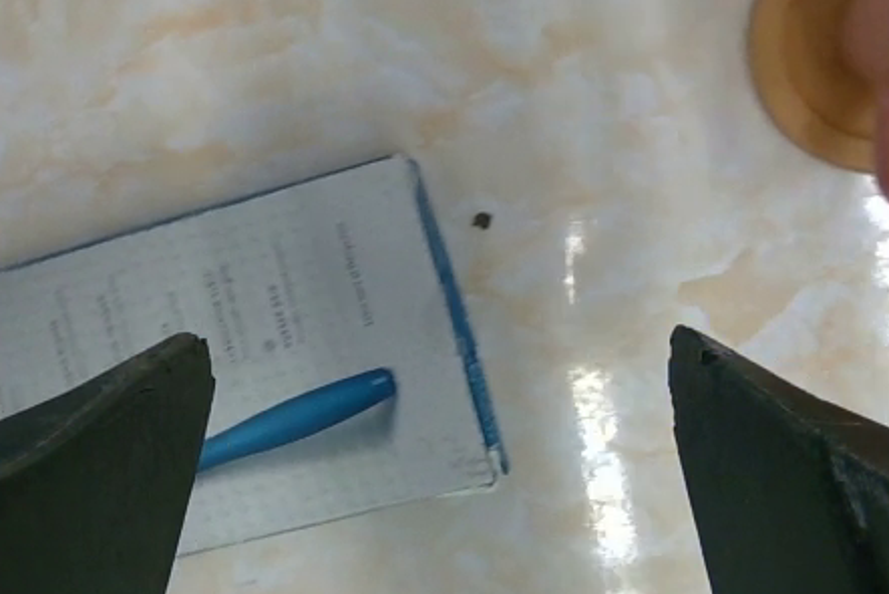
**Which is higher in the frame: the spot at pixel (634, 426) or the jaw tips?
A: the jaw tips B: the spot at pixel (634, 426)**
A

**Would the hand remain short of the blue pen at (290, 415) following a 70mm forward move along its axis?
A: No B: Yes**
A

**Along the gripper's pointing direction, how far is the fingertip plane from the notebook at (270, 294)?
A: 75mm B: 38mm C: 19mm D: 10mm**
A

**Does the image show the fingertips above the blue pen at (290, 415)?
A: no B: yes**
B

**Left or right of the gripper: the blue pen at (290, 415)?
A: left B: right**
A

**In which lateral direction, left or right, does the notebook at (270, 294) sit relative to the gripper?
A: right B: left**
B

